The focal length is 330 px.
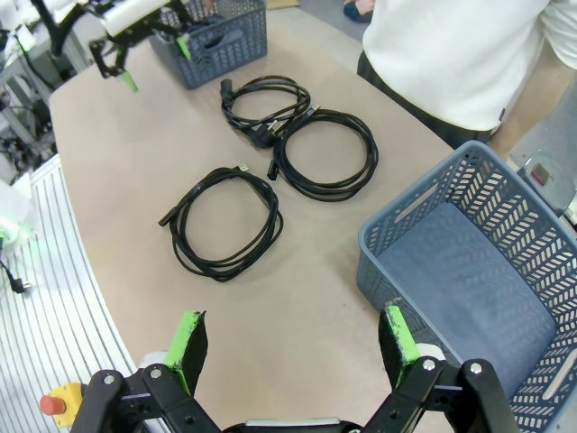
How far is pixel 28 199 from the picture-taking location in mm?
692

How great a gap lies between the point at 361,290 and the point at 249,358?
16.4 cm

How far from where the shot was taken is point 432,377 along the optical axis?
84 millimetres

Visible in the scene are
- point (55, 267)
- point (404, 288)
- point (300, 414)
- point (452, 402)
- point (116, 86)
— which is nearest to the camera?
point (452, 402)

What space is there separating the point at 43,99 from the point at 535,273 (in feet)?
7.82

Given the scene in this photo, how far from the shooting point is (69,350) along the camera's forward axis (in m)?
0.52

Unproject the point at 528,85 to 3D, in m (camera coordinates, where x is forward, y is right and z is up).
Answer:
(0.430, 0.425, 0.245)

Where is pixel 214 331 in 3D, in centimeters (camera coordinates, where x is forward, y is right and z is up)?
(39.7, -9.6, -13.8)

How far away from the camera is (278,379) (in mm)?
365

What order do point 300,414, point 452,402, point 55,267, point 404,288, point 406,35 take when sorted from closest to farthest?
1. point 452,402
2. point 300,414
3. point 404,288
4. point 406,35
5. point 55,267

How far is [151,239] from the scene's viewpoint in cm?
46.3

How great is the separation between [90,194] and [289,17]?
264.8cm

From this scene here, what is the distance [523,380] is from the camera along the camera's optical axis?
323 millimetres

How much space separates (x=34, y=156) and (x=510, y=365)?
2531 mm

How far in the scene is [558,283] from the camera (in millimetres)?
326

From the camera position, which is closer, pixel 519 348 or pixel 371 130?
pixel 519 348

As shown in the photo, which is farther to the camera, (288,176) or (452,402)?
(288,176)

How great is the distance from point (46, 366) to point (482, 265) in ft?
2.71

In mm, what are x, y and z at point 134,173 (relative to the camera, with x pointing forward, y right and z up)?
(525, -270, 88)

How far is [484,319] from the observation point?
0.37m

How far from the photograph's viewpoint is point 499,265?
0.40m

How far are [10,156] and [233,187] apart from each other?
7.112 ft
